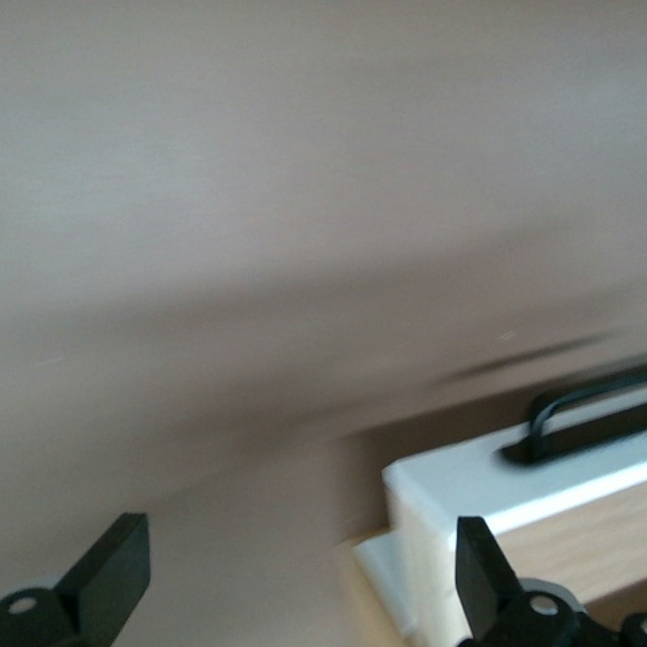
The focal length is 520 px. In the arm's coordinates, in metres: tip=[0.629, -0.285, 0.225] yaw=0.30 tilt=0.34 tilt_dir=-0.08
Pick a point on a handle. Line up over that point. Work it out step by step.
Handle: at (543, 407)
Going straight down, the gripper lands at: (222, 352)
Error right in the picture ≈ 0.175 m
Error up in the picture ≈ -0.020 m
Picture right, in the arm's axes = (cos(yaw), sin(yaw)) = (cos(0.30), sin(0.30)) = (0.955, 0.296)
Picture up, in the arm's axes = (-sin(yaw), cos(yaw)) = (-0.296, 0.955)
Move = error right × picture right + error up × picture up = 0.175 × (0.955, 0.296) + (-0.020) × (-0.296, 0.955) = (0.173, 0.033) m
New position = tip + move = (0.629, -0.285) + (0.173, 0.033) = (0.802, -0.252) m
Distance to move = √(0.173² + 0.033²) = 0.176 m
Lined up before moving (within 0.02 m)? 0.176 ≥ 0.02, so no
